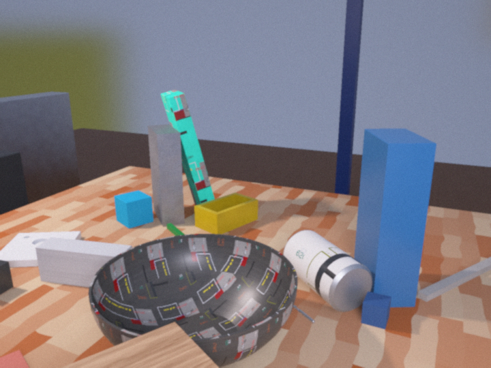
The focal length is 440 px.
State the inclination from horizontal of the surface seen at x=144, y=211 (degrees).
90°.
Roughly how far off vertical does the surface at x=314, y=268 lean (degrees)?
27°.
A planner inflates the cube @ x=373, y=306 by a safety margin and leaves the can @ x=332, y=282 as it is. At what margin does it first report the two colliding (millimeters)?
4 mm.
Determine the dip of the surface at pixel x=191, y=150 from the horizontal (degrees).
90°.
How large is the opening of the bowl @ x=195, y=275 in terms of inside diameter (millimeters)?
217 mm.
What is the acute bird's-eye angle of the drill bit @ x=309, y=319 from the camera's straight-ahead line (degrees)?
31°.
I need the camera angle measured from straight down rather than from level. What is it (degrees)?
72°.
